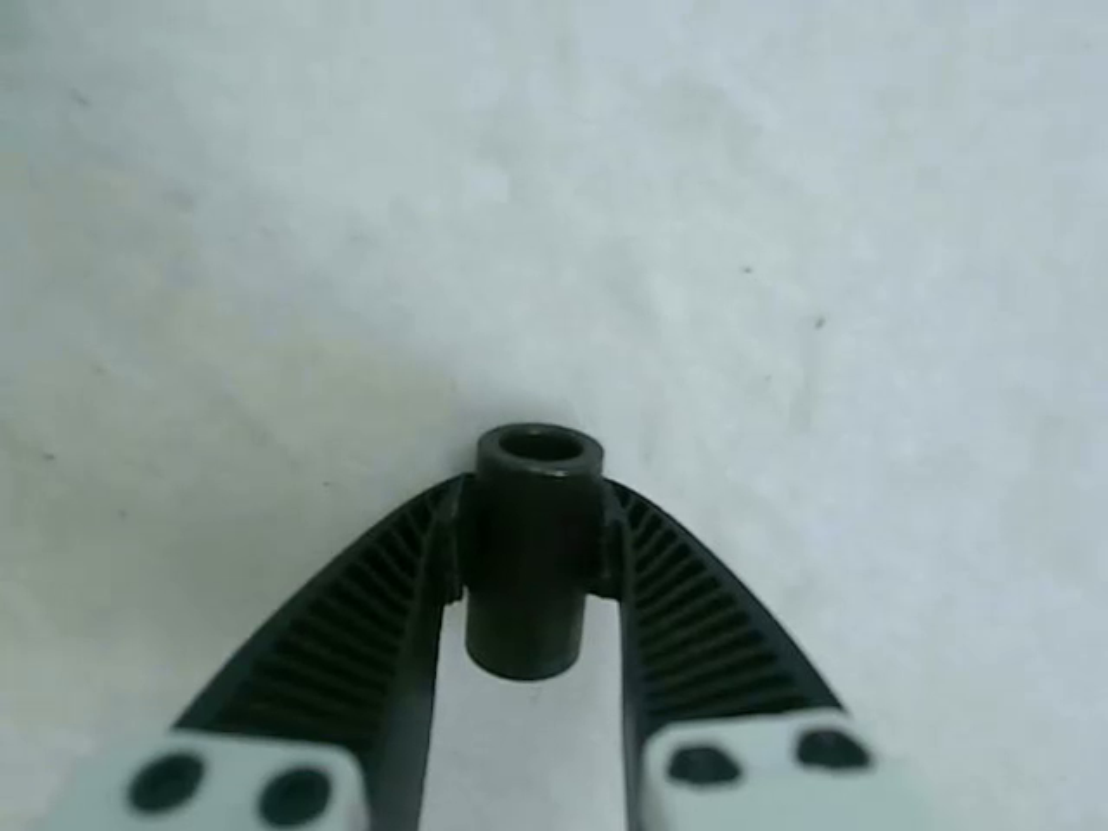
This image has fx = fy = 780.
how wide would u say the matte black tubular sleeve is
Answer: 0.8 inches
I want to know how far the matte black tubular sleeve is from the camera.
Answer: 4.7 inches
